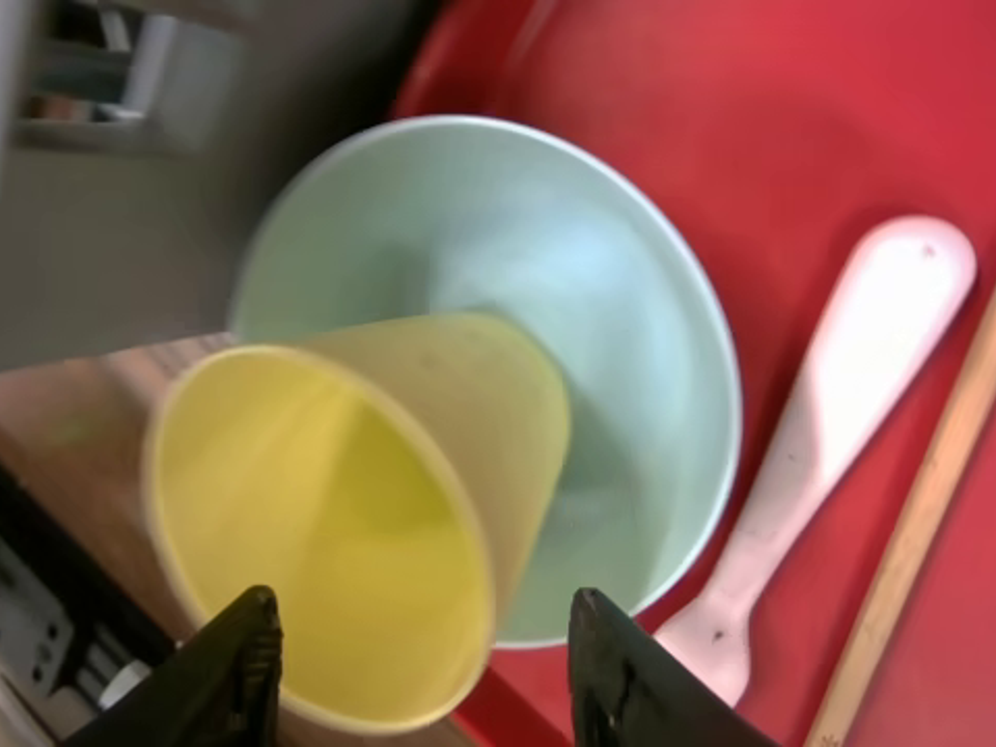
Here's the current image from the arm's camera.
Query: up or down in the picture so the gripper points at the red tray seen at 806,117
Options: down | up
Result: up
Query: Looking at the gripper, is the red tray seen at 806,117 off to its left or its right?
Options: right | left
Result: right
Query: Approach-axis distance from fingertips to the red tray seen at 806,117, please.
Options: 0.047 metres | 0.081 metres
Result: 0.081 metres
